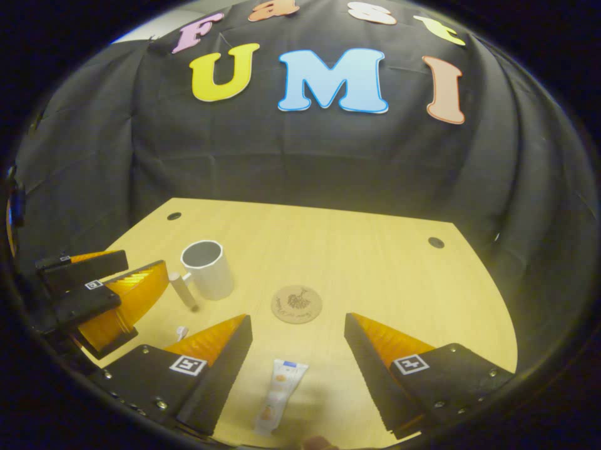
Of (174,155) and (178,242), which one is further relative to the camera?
(174,155)

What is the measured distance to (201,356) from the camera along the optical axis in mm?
73

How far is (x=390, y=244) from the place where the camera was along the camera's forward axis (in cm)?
47.6

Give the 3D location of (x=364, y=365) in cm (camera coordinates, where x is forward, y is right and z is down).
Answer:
(8.7, 3.8, 9.5)

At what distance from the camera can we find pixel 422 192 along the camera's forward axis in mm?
573

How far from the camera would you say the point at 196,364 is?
0.197 ft

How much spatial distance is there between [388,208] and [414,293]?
38.3 cm

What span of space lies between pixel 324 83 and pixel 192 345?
69.9 centimetres

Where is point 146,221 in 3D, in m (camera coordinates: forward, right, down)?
(0.559, -0.549, -0.019)

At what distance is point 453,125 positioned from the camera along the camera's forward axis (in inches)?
16.66

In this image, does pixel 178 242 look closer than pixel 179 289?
No

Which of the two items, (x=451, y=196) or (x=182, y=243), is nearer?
(x=182, y=243)

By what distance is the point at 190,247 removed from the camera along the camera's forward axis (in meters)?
0.291

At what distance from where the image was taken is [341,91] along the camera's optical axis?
0.466 m

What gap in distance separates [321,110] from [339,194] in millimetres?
319

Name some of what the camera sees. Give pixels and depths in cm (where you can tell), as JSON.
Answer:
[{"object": "toothpaste", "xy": [280, 394]}, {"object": "coaster", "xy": [296, 304], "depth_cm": 30.7}, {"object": "cup", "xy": [207, 269], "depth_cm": 25.9}]

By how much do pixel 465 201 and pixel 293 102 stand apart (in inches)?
27.68

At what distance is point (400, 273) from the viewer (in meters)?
0.376
